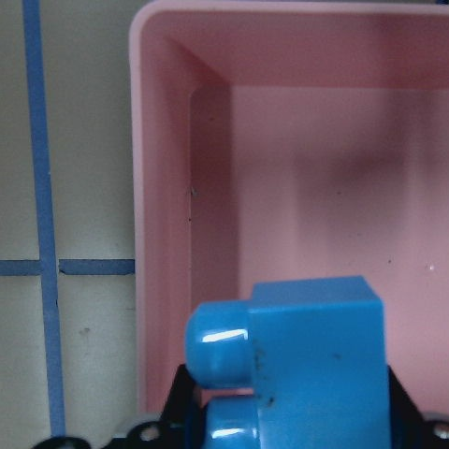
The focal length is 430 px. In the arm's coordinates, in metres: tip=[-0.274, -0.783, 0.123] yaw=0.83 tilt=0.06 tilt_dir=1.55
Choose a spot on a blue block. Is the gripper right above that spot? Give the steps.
Blue block: pixel (303, 343)
Going straight down, the gripper lands at: (288, 381)
Error right in the image: about 0.001 m
Error up in the image: about 0.025 m
Image right, in the arm's axes = (cos(yaw), sin(yaw)) = (cos(0.83), sin(0.83)) = (0.675, 0.738)
Image up, in the arm's axes = (-sin(yaw), cos(yaw)) = (-0.738, 0.675)
Move = error right * image right + error up * image up = 0.001 * (0.675, 0.738) + 0.025 * (-0.738, 0.675) = (-0.018, 0.018) m
New position = tip + move = (-0.274, -0.783) + (-0.018, 0.018) = (-0.292, -0.765) m
Length of the move = sqrt((-0.018)^2 + 0.018^2) = 0.025 m
Lined up (within 0.02 m)? 0.025 >= 0.02, so no
